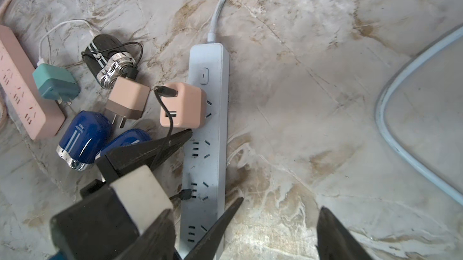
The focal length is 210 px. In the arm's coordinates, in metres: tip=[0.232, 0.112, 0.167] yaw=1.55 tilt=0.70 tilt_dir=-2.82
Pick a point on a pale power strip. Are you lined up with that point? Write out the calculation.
Pale power strip: pixel (209, 166)
Spot straight below the gripper: (284, 173)
Error right in the picture ≈ -0.080 m
Error up in the picture ≈ 0.006 m
Picture right, in the arm's axes = (cos(yaw), sin(yaw)) = (cos(1.55), sin(1.55)) = (0.021, 1.000)
Picture up, in the arm's axes = (-sin(yaw), cos(yaw)) = (-1.000, 0.021)
Move = error right * picture right + error up * picture up = -0.080 * (0.021, 1.000) + 0.006 * (-1.000, 0.021) = (-0.008, -0.080) m
New position = tip + move = (0.232, 0.112) + (-0.008, -0.080) = (0.224, 0.032) m
Length of the move = sqrt((-0.008)^2 + (-0.080)^2) = 0.080 m
Lined up (within 0.02 m)? 0.080 >= 0.02, so no
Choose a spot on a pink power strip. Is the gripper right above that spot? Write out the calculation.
Pink power strip: pixel (18, 88)
Spot straight below the gripper: (284, 173)
Error right in the picture ≈ -0.396 m
Error up in the picture ≈ 0.106 m
Picture right, in the arm's axes = (cos(yaw), sin(yaw)) = (cos(1.55), sin(1.55)) = (0.021, 1.000)
Picture up, in the arm's axes = (-sin(yaw), cos(yaw)) = (-1.000, 0.021)
Move = error right * picture right + error up * picture up = -0.396 * (0.021, 1.000) + 0.106 * (-1.000, 0.021) = (-0.114, -0.394) m
New position = tip + move = (0.232, 0.112) + (-0.114, -0.394) = (0.118, -0.282) m
Length of the move = sqrt((-0.114)^2 + (-0.394)^2) = 0.410 m
Lined up (within 0.02 m)? 0.410 >= 0.02, so no
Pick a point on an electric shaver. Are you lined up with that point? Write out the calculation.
Electric shaver: pixel (109, 63)
Spot straight below the gripper: (284, 173)
Error right in the picture ≈ -0.223 m
Error up in the picture ≈ 0.127 m
Picture right, in the arm's axes = (cos(yaw), sin(yaw)) = (cos(1.55), sin(1.55)) = (0.021, 1.000)
Picture up, in the arm's axes = (-sin(yaw), cos(yaw)) = (-1.000, 0.021)
Move = error right * picture right + error up * picture up = -0.223 * (0.021, 1.000) + 0.127 * (-1.000, 0.021) = (-0.132, -0.220) m
New position = tip + move = (0.232, 0.112) + (-0.132, -0.220) = (0.100, -0.108) m
Length of the move = sqrt((-0.132)^2 + (-0.220)^2) = 0.257 m
Lined up (within 0.02 m)? 0.257 >= 0.02, so no
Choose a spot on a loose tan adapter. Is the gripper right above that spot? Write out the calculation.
Loose tan adapter: pixel (128, 100)
Spot straight below the gripper: (284, 173)
Error right in the picture ≈ -0.195 m
Error up in the picture ≈ 0.080 m
Picture right, in the arm's axes = (cos(yaw), sin(yaw)) = (cos(1.55), sin(1.55)) = (0.021, 1.000)
Picture up, in the arm's axes = (-sin(yaw), cos(yaw)) = (-1.000, 0.021)
Move = error right * picture right + error up * picture up = -0.195 * (0.021, 1.000) + 0.080 * (-1.000, 0.021) = (-0.084, -0.193) m
New position = tip + move = (0.232, 0.112) + (-0.084, -0.193) = (0.148, -0.081) m
Length of the move = sqrt((-0.084)^2 + (-0.193)^2) = 0.210 m
Lined up (within 0.02 m)? 0.210 >= 0.02, so no
